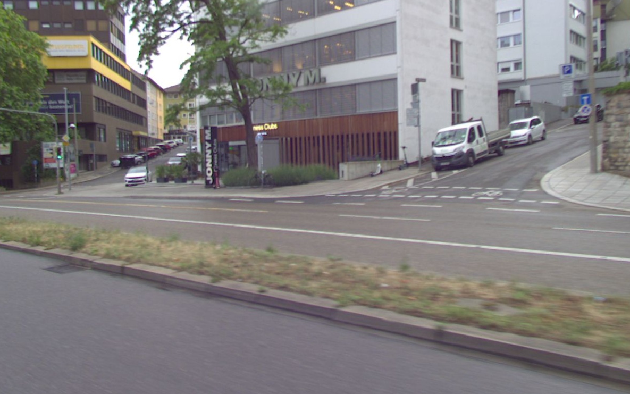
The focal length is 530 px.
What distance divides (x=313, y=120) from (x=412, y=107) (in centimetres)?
927

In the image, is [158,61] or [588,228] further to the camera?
[158,61]

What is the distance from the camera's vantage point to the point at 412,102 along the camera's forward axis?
1264 inches

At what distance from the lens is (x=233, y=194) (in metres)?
26.6

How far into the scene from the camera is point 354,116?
33.6m

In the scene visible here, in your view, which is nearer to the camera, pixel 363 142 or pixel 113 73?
pixel 363 142

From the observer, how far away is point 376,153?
32803 millimetres

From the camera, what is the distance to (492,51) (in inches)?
1623

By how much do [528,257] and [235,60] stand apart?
2348 centimetres

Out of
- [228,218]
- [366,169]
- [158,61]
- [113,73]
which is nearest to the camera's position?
[228,218]

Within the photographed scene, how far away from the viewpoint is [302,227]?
42.5ft

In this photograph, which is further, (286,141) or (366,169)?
(286,141)

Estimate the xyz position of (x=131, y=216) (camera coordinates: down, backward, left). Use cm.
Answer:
(63, -1760, 612)

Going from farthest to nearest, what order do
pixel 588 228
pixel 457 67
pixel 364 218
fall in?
pixel 457 67 > pixel 364 218 > pixel 588 228

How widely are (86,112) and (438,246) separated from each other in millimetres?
65802

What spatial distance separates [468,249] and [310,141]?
27.6m

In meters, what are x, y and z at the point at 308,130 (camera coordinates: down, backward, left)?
(-4.48, -36.28, 0.48)

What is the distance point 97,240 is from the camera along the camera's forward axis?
10.1 meters

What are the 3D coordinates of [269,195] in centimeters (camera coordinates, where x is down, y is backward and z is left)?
(-6, -2501, 214)

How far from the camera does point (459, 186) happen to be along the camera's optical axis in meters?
22.0

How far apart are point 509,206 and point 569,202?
187 centimetres

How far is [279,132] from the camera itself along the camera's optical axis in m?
38.0

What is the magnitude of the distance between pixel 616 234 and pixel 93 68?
2698 inches
